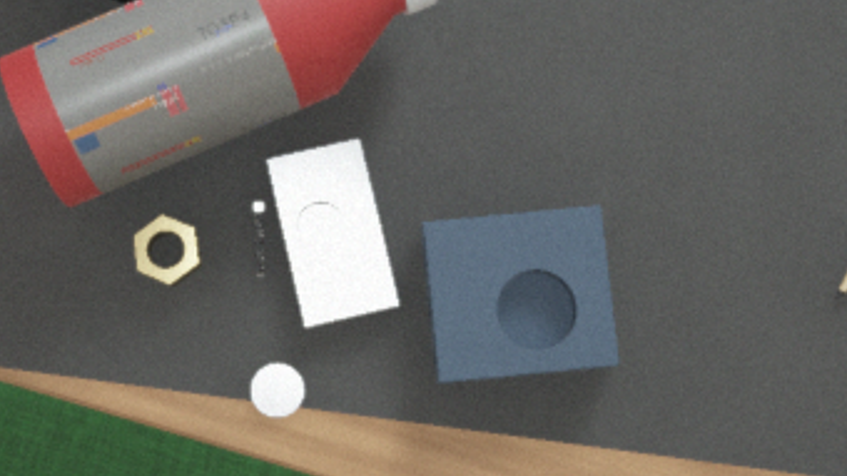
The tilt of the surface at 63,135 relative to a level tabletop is 25°.
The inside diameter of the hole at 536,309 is 3.4 centimetres.
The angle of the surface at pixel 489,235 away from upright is 90°.
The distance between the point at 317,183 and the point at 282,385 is 8.8 centimetres.
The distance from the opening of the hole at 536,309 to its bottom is 1.1 centimetres.
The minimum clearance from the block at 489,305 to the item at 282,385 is 5.7 centimetres.
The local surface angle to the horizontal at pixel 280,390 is 0°.
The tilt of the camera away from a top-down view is 8°.
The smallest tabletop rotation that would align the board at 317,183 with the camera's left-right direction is 77°.
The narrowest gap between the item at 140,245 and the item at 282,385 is 5.2 centimetres.
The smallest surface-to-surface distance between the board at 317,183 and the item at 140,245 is 3.6 centimetres.
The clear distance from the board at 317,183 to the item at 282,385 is 1.8 centimetres.
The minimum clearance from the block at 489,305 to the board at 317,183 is 1.3 centimetres.
